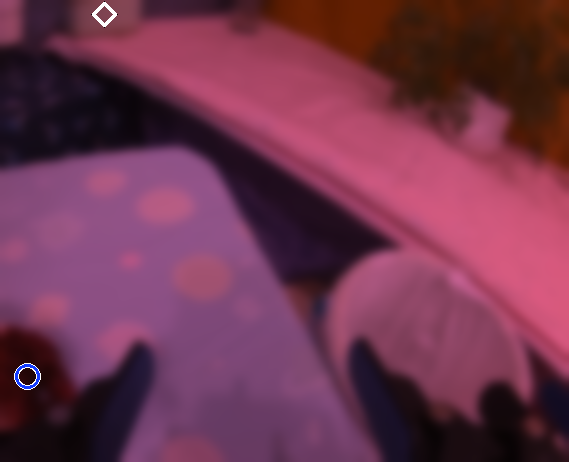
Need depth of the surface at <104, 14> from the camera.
0.649 m
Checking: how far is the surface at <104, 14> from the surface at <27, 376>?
0.840 m
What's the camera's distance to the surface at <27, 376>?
0.169 m
